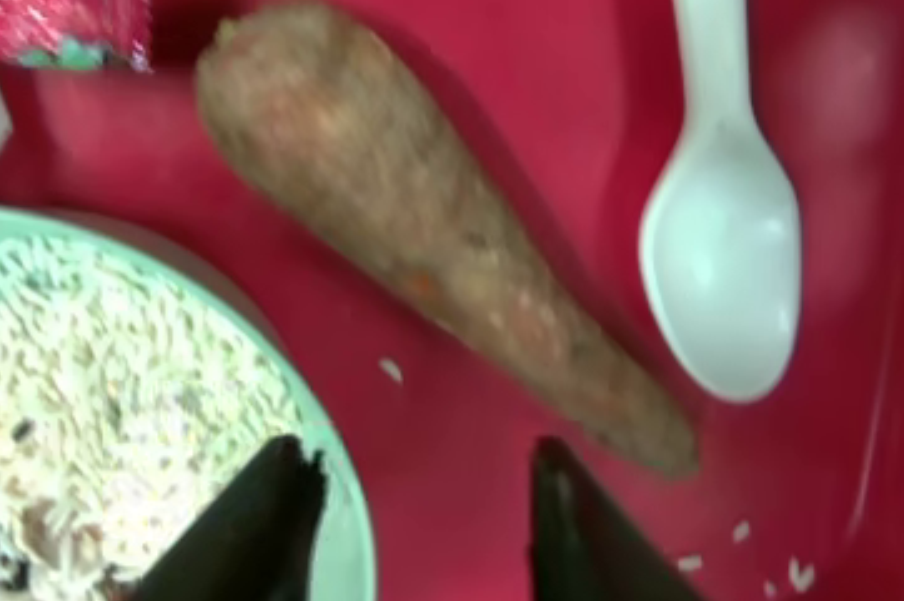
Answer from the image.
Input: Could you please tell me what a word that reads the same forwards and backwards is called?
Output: It is called a palindrome.
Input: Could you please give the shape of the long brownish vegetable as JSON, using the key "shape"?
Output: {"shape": "tapered cone"}
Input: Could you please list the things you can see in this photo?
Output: I can see a carrot-like root vegetable, a white spoon, a pale green bowl of rice-like grains, part of a shiny red item, some scattered grains, and two dark gripper fingers, all over a red surface.
Input: How far left or right, up or down, and forward or back must the fingertips move to reach the white spoon seen at (717,116)?
Output: Right by 55 mm, up by 18 mm and forward by 72 mm
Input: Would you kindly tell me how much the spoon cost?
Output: I'm sorry, but the spoon's price can't be told from the photo.
